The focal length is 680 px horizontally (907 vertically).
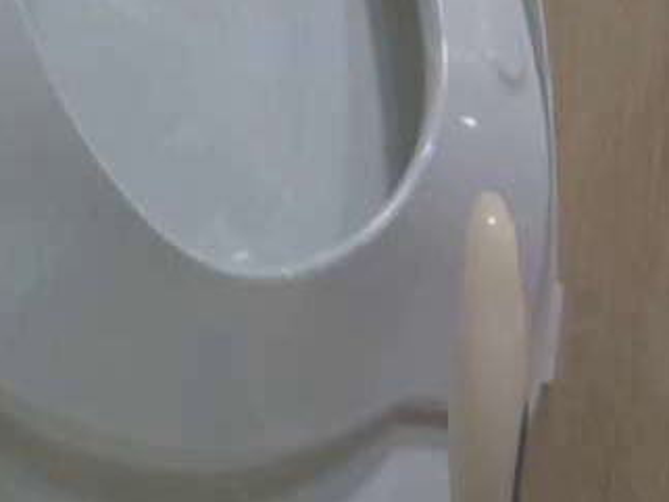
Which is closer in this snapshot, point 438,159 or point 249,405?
point 249,405

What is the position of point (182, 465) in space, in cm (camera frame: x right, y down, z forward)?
(-6.8, 7.3, 31.6)

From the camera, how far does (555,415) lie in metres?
0.729

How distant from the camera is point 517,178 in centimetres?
38.7

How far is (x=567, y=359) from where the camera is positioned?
2.394 ft

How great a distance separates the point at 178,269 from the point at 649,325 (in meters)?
0.522

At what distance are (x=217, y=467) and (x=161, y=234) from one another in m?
0.087

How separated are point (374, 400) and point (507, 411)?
19.2 cm

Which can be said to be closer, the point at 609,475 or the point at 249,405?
the point at 249,405

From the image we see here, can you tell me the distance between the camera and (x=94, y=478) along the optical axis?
0.305 meters

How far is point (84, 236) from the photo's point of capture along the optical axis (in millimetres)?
276

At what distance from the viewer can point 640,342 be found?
0.655 meters

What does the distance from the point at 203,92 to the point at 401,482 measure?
0.190 m

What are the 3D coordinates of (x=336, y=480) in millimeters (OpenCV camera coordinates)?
(1, 90, 355)

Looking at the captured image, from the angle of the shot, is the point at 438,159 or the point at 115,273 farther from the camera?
the point at 438,159

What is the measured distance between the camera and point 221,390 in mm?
310

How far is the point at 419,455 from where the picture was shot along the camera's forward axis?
1.219 feet

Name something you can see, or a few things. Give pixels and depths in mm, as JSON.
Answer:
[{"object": "lid", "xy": [201, 53], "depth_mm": 393}, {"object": "toilet brush", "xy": [490, 388], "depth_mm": 163}]
